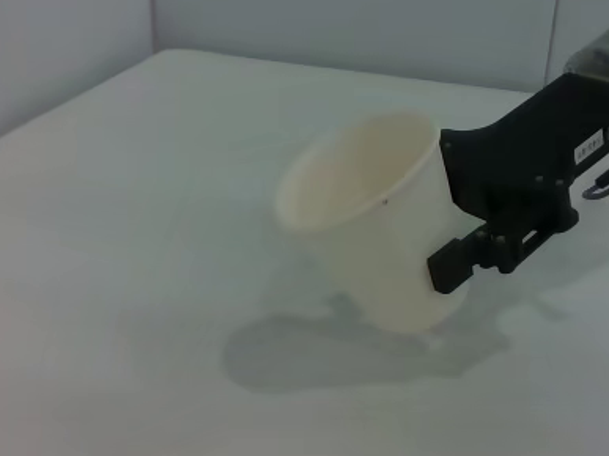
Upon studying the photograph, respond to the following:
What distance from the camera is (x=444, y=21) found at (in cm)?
84.8

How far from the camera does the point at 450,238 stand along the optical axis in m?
0.41

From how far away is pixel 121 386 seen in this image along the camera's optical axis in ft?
1.42

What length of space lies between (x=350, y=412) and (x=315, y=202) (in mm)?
96

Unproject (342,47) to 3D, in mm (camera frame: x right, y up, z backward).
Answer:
(35, 165, -883)

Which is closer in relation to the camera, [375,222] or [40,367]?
[375,222]

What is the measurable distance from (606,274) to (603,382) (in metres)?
0.12

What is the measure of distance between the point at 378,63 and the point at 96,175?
1.095 feet

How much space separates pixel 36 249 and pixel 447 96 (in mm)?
427

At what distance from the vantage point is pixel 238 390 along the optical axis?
434 millimetres

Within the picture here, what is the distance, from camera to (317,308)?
0.50 metres

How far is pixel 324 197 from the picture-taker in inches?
17.11

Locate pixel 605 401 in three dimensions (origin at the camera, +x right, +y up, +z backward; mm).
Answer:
(139, -81, -442)

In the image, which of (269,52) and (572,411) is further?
(269,52)

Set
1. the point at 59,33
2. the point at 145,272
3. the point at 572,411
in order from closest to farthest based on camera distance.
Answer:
the point at 572,411, the point at 145,272, the point at 59,33

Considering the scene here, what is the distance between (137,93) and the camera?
804 mm

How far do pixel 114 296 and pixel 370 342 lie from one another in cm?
13.7

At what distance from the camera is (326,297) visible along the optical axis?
20.25 inches

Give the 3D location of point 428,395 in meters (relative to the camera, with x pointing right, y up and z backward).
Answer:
(0.057, -0.077, -0.438)

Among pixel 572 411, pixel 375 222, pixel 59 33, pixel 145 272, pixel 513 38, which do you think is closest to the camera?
pixel 375 222

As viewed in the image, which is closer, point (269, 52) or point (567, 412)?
point (567, 412)

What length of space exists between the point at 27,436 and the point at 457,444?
0.18 m

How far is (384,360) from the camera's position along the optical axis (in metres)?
0.46
